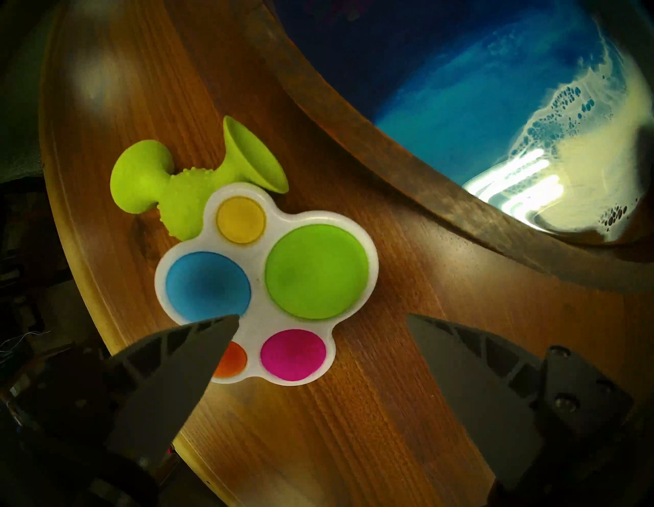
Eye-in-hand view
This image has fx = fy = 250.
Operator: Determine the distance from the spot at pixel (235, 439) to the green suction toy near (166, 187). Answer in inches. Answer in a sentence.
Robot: The real-world distance between the spot at pixel (235, 439) and the green suction toy near (166, 187) is approximately 9.2 inches.
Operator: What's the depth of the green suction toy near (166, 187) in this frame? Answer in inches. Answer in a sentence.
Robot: The green suction toy near (166, 187) is at a depth of 5.4 inches.
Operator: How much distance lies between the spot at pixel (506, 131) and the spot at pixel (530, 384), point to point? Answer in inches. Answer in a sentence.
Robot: The actual distance between the spot at pixel (506, 131) and the spot at pixel (530, 384) is close to 4.8 inches.
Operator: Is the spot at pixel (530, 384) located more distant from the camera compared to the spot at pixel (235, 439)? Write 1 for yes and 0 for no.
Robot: 0
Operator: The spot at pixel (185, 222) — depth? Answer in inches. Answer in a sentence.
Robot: From where the picture was taken, the spot at pixel (185, 222) is about 5.2 inches away.
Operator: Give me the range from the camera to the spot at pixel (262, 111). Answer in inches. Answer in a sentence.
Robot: From where the picture was taken, the spot at pixel (262, 111) is about 6.0 inches away.
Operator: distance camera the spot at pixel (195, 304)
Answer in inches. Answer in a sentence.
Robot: The distance between the lens and the spot at pixel (195, 304) is 5.4 inches.
